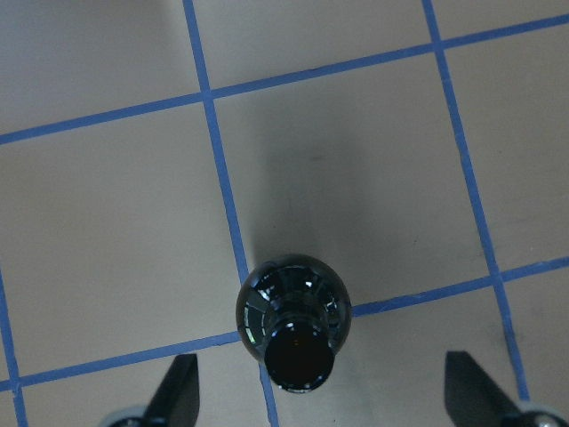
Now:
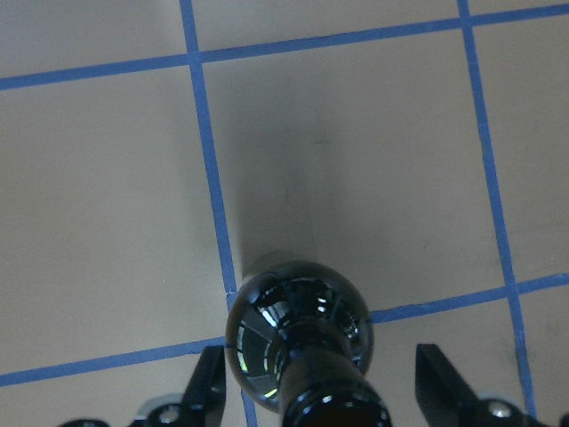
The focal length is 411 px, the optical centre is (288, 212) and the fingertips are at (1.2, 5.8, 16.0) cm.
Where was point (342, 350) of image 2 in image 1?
[319, 317]
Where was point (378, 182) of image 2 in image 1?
[369, 189]
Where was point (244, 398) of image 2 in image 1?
[263, 383]
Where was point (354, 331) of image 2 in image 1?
[333, 307]
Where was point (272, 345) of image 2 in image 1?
[266, 315]
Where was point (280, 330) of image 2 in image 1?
[272, 301]
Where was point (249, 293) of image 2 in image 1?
[252, 279]
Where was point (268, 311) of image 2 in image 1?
[265, 292]
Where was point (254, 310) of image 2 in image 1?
[255, 293]
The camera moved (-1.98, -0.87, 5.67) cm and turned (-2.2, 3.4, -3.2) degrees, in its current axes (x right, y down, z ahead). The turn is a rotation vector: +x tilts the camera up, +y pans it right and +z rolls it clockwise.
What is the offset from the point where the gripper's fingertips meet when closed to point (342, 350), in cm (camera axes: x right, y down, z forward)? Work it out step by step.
In image 1: (319, 317)
Lens distortion: small
Without the rotation = (319, 317) rotated by (2.2, -3.4, 3.2) degrees = (289, 301)
Parallax in x = 289 − 342 = -53 px
Pixels from centre = 289 − 288 = 1 px
Depth = (focal length × move right − pixels from centre × move ahead) ÷ parallax = (411 × (-1.98) − 1 × 5.67) ÷ (-53) = (-813.78 − 5.67) ÷ (-53) = -819.45 ÷ (-53) = 15.5 cm
Right of the camera = (x − centre x) × depth ÷ focal length = (342 − 288) × 15.5 ÷ 411 = 2.0 cm
Down from the camera = (y − centre y) × depth ÷ focal length = (350 − 212) × 15.5 ÷ 411 = 5.2 cm
Offset = (right, down, depth) − fingertips = (2.0, 5.2, 15.5) − (1.2, 5.8, 16.0) = (0.8, -0.6, -0.5) cm
Between the fingers? yes
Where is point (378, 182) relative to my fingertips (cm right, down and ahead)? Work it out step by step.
In image 1: (369, 189)
Lens distortion: small
Without the rotation = (369, 189) rotated by (2.2, -3.4, 3.2) degrees = (346, 177)
Parallax in x = 346 − 378 = -32 px
Pixels from centre = 346 − 288 = 58 px
Depth = (focal length × move right − pixels from centre × move ahead) ÷ parallax = (411 × (-1.98) − 58 × 5.67) ÷ (-32) = (-813.78 − 328.86) ÷ (-32) = -1142.64 ÷ (-32) = 35.7 cm
Right of the camera = (x − centre x) × depth ÷ focal length = (378 − 288) × 35.7 ÷ 411 = 7.8 cm
Down from the camera = (y − centre y) × depth ÷ focal length = (182 − 212) × 35.7 ÷ 411 = -2.6 cm
Offset = (right, down, depth) − fingertips = (7.8, -2.6, 35.7) − (1.2, 5.8, 16.0) = (6.6, -8.4, 19.7) cm
Between the fingers? no
